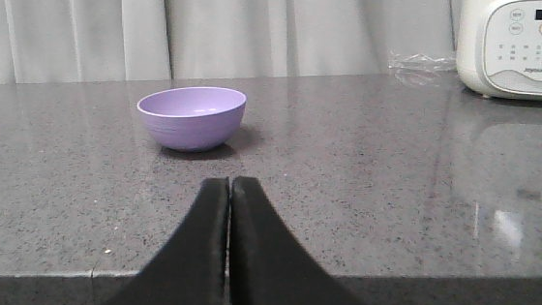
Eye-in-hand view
### How far away is the bowl from the hand's fingertips (centimeters)? No need to be exact. Number only.
41

